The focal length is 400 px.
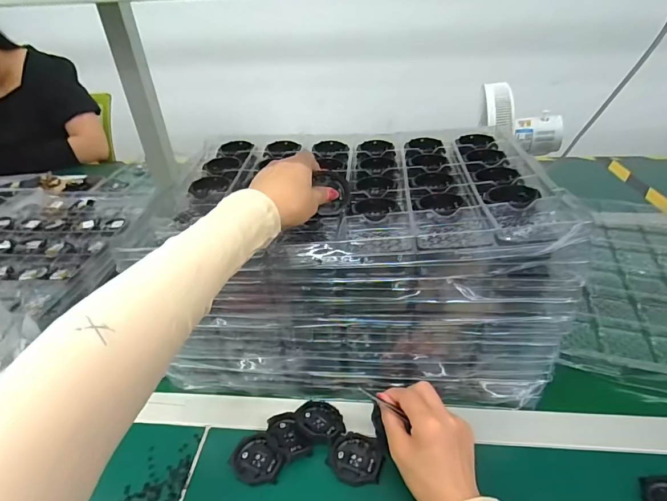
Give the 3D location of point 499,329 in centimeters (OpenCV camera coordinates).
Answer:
(16.7, 8.0, 40.3)

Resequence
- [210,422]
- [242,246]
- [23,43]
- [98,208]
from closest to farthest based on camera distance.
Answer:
[242,246]
[210,422]
[98,208]
[23,43]

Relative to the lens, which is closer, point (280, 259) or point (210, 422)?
point (280, 259)

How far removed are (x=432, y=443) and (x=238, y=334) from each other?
21.9 centimetres

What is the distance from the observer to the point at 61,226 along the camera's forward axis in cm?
75.6

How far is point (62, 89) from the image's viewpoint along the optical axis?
50.15 inches

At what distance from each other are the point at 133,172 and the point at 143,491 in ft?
2.965

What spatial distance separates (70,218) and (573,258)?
0.847 m

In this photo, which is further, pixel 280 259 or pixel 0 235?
pixel 0 235

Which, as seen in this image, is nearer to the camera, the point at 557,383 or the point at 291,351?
the point at 291,351

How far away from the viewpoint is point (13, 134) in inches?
51.50

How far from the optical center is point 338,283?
1.272 ft

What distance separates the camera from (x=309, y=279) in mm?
391

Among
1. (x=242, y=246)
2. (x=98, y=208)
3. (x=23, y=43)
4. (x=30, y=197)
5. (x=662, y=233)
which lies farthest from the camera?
(x=23, y=43)

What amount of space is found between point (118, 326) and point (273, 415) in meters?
0.276

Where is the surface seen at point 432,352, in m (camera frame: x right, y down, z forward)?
(0.108, 0.111, 0.434)

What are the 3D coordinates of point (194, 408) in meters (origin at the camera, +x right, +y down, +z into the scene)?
(-0.162, 0.184, 0.463)

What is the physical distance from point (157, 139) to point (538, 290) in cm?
70.8

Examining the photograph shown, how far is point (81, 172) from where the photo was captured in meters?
1.158

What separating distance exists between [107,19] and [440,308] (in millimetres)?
684

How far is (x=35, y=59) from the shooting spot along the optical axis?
122.9 centimetres

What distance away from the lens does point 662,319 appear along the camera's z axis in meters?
0.547

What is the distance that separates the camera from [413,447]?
1.144 feet
